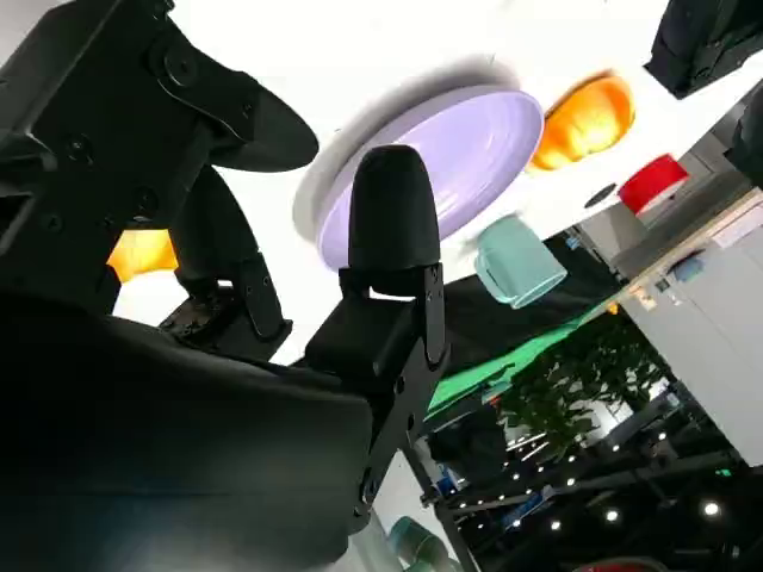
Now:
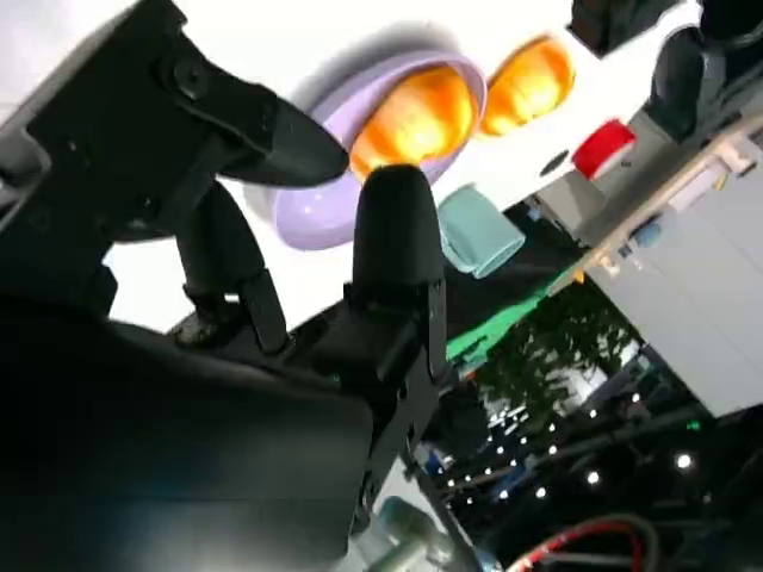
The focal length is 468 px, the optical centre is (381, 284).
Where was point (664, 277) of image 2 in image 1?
[702, 314]
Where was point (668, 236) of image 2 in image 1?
[709, 272]
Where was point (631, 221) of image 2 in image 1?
[671, 255]
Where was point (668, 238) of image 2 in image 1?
[709, 275]
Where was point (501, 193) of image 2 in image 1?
[543, 224]
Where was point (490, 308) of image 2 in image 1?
[520, 335]
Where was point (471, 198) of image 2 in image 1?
[513, 227]
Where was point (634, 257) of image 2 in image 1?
[672, 292]
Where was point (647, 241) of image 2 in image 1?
[687, 276]
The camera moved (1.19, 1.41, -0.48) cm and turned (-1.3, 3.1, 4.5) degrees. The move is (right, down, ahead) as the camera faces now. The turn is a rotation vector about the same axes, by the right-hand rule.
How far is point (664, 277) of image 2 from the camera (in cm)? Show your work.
Match in image 1: (702, 314)
Lens distortion: small
Without the rotation = (702, 314) rotated by (1.3, -3.1, -4.5) degrees = (667, 279)
Shift in x = 667 - 664 = 3 px, too small to triangulate
Depth ≈ 215.2 cm
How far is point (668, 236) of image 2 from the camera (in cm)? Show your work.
Match in image 1: (709, 272)
Lens distortion: small
Without the rotation = (709, 272) rotated by (1.3, -3.1, -4.5) degrees = (671, 238)
Shift in x = 671 - 668 = 3 px, too small to triangulate
Depth ≈ 207.0 cm
